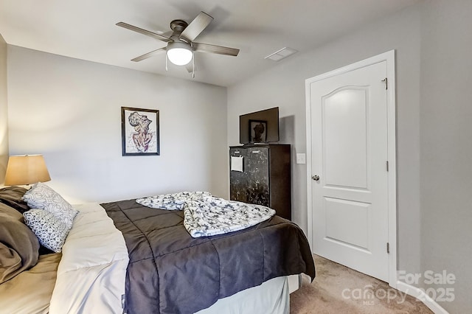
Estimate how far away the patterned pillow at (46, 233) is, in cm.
132.0
